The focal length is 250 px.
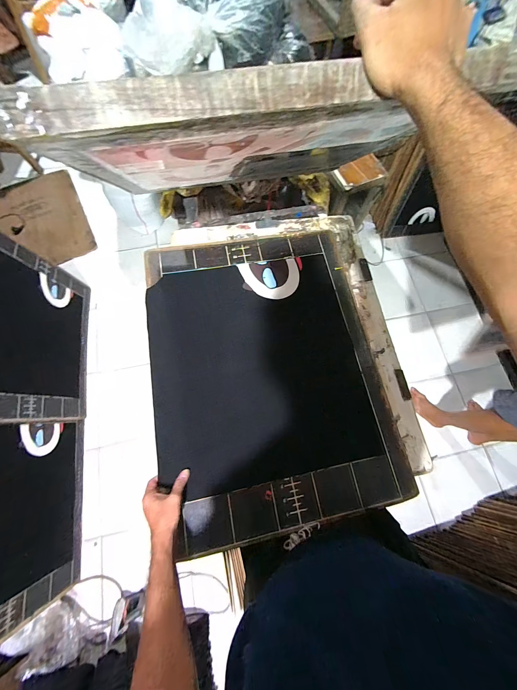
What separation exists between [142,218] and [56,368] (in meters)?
1.059

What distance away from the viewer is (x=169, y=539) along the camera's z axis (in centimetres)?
46.4

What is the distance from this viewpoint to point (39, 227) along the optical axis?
1.700 m

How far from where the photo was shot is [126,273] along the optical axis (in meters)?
1.635

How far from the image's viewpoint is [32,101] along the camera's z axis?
0.227m

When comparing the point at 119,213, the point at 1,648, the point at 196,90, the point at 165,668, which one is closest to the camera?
the point at 196,90

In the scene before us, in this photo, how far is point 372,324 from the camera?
730 mm

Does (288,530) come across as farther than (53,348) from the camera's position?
No

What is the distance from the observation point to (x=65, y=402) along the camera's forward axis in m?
1.250

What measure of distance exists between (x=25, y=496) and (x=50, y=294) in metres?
0.934

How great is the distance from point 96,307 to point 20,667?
1.576 metres

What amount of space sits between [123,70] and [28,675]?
99.13 inches

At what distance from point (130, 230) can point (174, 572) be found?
1.843 m

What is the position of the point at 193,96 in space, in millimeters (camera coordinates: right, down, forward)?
(-64, -246, 247)

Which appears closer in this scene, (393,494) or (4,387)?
(393,494)

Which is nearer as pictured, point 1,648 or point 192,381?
point 192,381

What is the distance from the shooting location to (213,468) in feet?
2.005

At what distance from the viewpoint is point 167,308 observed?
2.251ft

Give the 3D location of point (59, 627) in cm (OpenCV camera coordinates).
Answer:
(-83.1, 117.9, 103.7)

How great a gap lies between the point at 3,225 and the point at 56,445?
1672 mm

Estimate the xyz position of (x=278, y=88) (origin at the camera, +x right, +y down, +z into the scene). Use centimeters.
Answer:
(2.0, -26.3, 25.5)

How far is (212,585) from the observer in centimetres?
119.2

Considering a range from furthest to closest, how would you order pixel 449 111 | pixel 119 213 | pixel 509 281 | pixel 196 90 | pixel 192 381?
pixel 119 213 → pixel 192 381 → pixel 196 90 → pixel 449 111 → pixel 509 281
